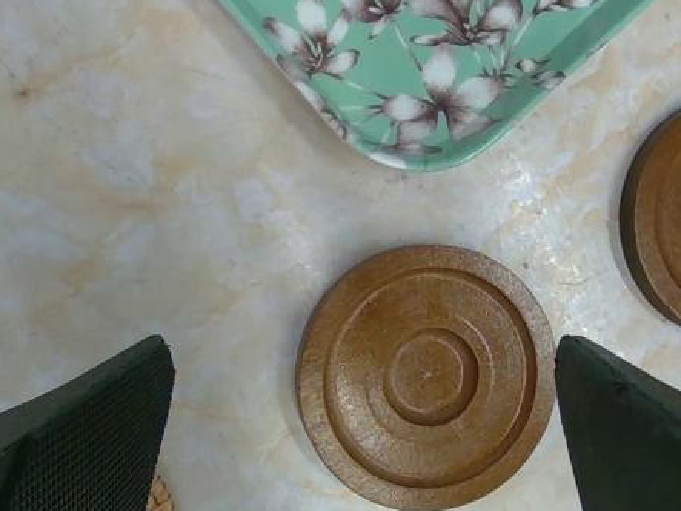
farthest of the bare brown coaster at (423, 377) and the surface at (73, 411) = the bare brown coaster at (423, 377)
the surface at (666, 117) z-depth = 29.2cm
estimated depth of the surface at (531, 277) = 28.5cm
depth of the surface at (205, 273) = 26.6cm
distance from the bare brown coaster at (423, 377) to the surface at (73, 411) = 19.0cm
dist the surface at (617, 294) to the surface at (666, 117) = 8.2cm
range to the surface at (549, 437) = 28.8cm
the surface at (617, 294) depth from viewpoint = 29.0cm
